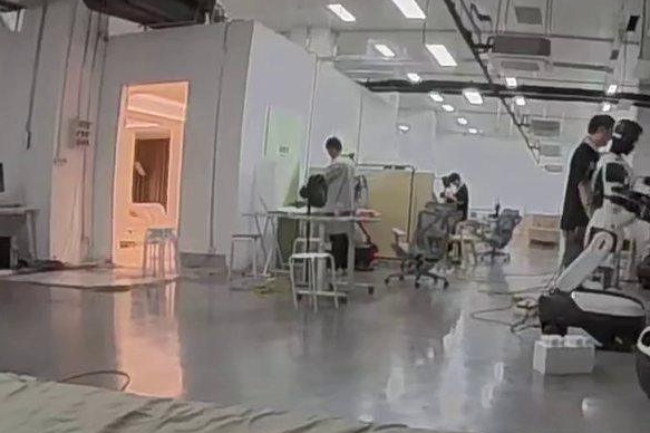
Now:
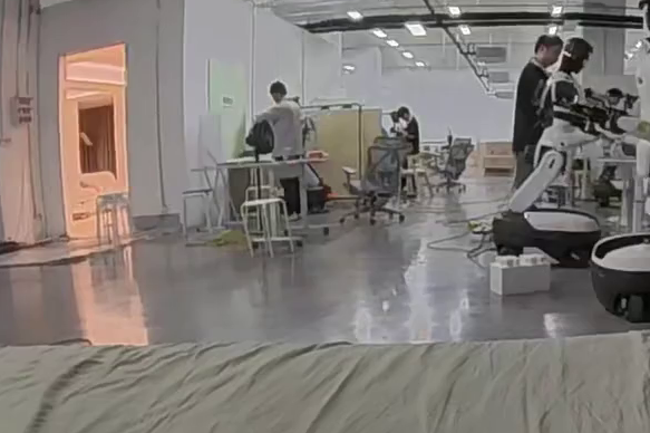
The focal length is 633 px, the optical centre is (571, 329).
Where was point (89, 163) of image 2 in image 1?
[141, 193]
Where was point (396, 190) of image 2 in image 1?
[442, 255]
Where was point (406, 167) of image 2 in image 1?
[453, 233]
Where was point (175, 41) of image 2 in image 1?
[237, 85]
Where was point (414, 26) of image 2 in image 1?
[471, 93]
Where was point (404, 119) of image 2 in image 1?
[454, 185]
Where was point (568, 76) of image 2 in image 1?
[618, 158]
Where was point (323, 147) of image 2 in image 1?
[374, 206]
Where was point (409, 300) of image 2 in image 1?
[445, 368]
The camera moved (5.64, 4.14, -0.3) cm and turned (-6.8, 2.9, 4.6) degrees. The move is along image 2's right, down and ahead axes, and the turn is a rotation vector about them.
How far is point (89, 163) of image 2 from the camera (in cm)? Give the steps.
Match in image 1: (141, 193)
Lens distortion: too large to triangulate
Depth ~ 574.0 cm
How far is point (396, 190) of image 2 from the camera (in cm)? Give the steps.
Match in image 1: (442, 255)
Lens distortion: too large to triangulate
Depth ~ 650.2 cm
